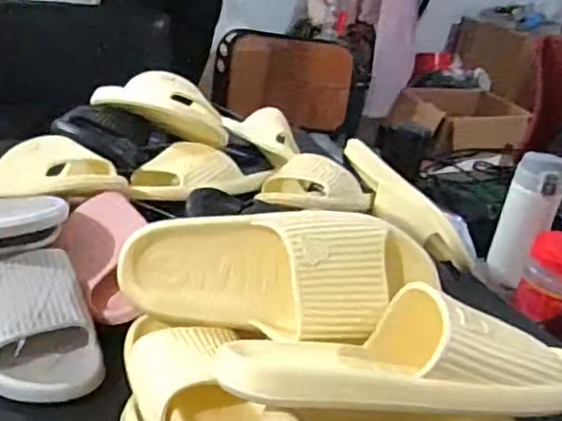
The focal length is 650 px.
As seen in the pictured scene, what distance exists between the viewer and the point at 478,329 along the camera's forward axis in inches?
17.21

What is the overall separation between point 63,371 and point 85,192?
0.188 meters

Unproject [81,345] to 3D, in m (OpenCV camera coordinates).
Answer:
(-0.178, 0.121, 0.569)

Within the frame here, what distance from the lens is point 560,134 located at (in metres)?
2.301

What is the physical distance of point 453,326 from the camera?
0.431m

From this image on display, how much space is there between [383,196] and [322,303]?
15.13 inches

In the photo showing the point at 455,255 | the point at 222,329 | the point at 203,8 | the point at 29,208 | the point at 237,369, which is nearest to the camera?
the point at 237,369

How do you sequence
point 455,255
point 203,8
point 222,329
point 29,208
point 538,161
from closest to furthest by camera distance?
1. point 222,329
2. point 29,208
3. point 455,255
4. point 538,161
5. point 203,8

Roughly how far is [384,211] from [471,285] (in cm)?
13.7

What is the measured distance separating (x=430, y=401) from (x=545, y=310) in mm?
580

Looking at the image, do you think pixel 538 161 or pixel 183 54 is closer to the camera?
pixel 538 161

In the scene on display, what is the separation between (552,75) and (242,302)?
83.08 inches

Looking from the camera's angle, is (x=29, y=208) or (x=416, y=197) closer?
(x=29, y=208)

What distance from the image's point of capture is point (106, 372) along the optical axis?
1.859ft

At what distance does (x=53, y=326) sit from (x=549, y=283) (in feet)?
2.228

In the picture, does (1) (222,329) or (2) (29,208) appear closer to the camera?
(1) (222,329)

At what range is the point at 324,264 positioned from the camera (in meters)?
0.506

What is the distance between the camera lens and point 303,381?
427mm

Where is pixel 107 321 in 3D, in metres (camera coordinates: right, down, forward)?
(-0.160, 0.103, 0.592)

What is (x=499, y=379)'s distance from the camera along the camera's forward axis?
417mm

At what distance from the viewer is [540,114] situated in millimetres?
2386

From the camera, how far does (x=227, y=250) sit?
1.789 feet

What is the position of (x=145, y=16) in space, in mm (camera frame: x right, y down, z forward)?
(-354, -509, 1662)
